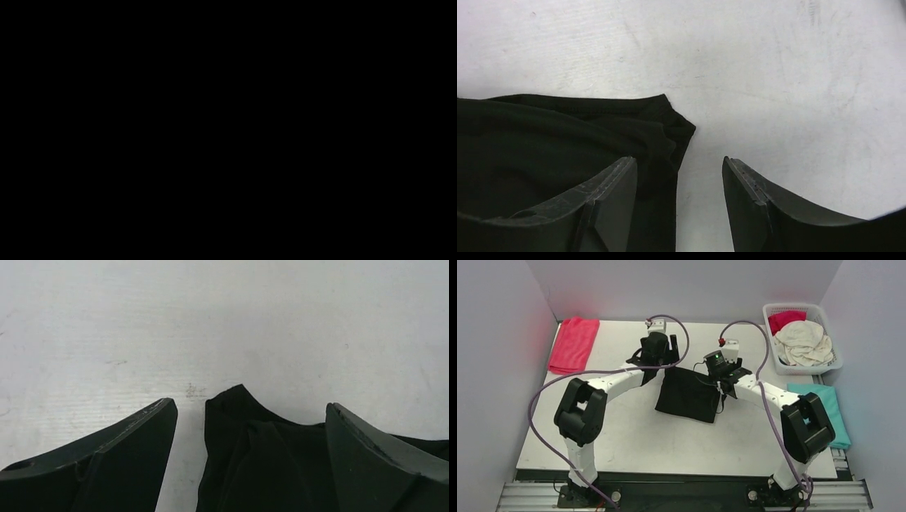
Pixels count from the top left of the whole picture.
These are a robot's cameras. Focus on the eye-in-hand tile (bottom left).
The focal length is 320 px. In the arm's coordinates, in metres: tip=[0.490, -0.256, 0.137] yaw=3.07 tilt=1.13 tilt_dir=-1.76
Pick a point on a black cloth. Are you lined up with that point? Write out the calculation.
Black cloth: pixel (262, 491)
Where the gripper would land if lowered vertically: (222, 424)
Gap right in the image: about 0.033 m
Gap up in the image: about -0.050 m
Image right, in the arm's axes = (cos(yaw), sin(yaw)) = (cos(3.07), sin(3.07)) = (-0.997, 0.072)
Image up, in the arm's axes = (-sin(yaw), cos(yaw)) = (-0.072, -0.997)
Move = gap right * image right + gap up * image up = 0.033 * (-0.997, 0.072) + (-0.050) * (-0.072, -0.997) = (-0.029, 0.052) m
Target = tip + move = (0.490, -0.256) + (-0.029, 0.052) = (0.461, -0.204) m
Distance to move = sqrt((-0.029)^2 + 0.052^2) = 0.060 m
Lined up (within 0.02 m)? 0.060 >= 0.02, so no
